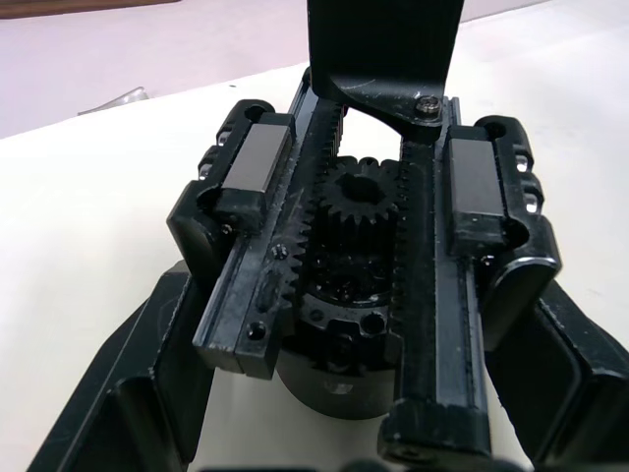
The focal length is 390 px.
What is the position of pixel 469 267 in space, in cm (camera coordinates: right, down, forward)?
(2.4, 0.5, 6.1)

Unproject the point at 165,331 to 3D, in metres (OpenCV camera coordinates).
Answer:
(-0.025, 0.016, 0.064)

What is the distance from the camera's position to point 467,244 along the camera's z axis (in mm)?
60

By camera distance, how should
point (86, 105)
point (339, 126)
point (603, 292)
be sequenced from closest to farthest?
point (339, 126), point (603, 292), point (86, 105)

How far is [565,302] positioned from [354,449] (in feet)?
0.188

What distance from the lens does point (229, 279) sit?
0.061 m

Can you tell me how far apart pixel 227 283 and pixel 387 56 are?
4.9cm

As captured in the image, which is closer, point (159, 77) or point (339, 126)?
point (339, 126)

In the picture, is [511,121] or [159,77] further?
[159,77]

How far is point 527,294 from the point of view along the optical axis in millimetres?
61

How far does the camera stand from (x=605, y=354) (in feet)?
0.198

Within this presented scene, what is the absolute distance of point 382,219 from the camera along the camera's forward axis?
0.070 metres

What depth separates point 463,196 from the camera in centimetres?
6.4

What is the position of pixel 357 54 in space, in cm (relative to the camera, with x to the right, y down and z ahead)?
(0.8, -3.3, 7.1)

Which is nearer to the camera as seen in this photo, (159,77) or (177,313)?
(177,313)

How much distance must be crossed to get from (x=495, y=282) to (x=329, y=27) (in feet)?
0.169

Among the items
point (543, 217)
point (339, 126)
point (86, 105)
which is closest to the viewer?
point (543, 217)

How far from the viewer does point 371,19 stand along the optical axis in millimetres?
65

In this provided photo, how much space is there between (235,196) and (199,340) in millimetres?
24

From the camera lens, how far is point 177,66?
0.242m

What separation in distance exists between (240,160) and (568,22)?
0.275 m

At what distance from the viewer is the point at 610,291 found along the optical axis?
11.4 centimetres
